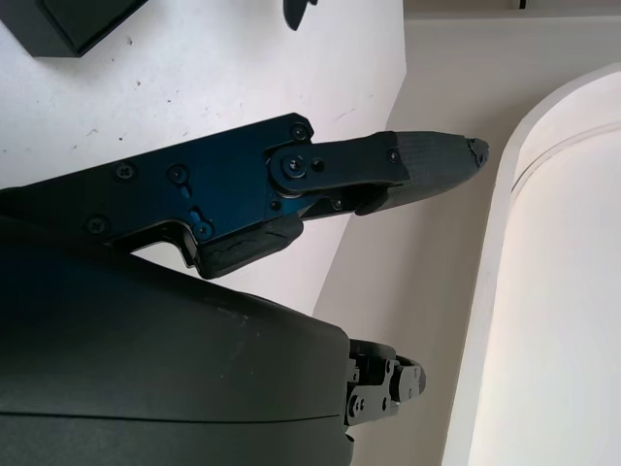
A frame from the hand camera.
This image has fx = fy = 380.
Comparing point <315, 51> and point <291, 266>, the smaller distance from the camera belongs to point <315, 51>.
The z-distance from the camera to point <117, 106> is 25.1 cm.
Point <52, 164> has a depth from the camera of 22.1 cm.
Straight-line distance, point <315, 51> to point <511, 63>: 81.9 cm.
Of point <605, 145> and point <511, 63>, nearest the camera position is point <605, 145>.
The camera is separated from point <394, 323> by 78.4 cm.
A straight line from point <291, 266> to point <117, 106> would be 36.4 cm long.
